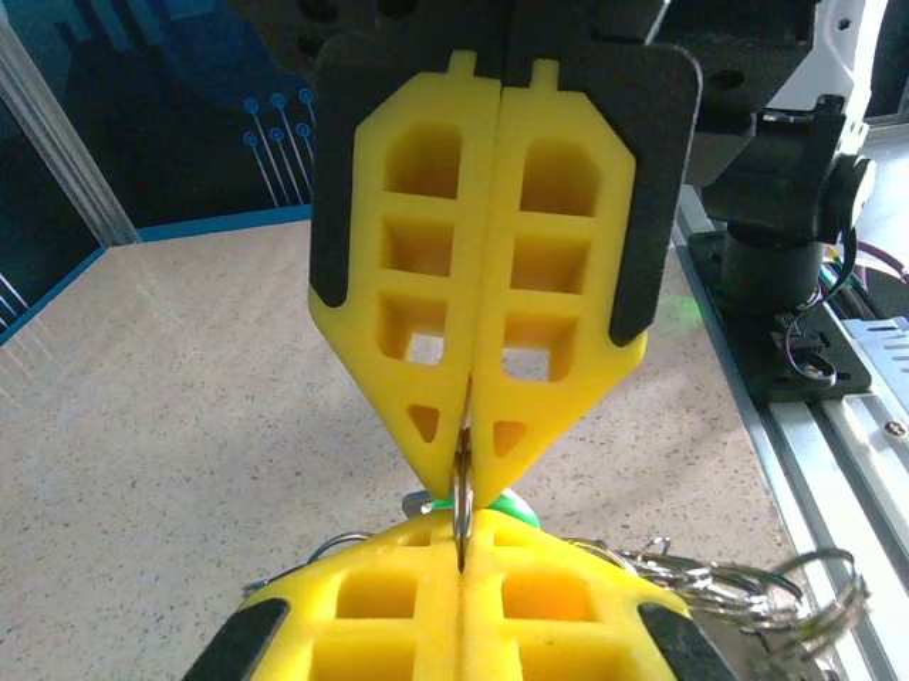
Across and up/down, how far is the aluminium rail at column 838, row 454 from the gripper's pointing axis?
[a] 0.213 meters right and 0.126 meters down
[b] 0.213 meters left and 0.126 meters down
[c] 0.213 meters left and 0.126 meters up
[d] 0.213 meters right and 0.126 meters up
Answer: a
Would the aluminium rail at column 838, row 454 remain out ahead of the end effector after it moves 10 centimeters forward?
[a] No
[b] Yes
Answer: b
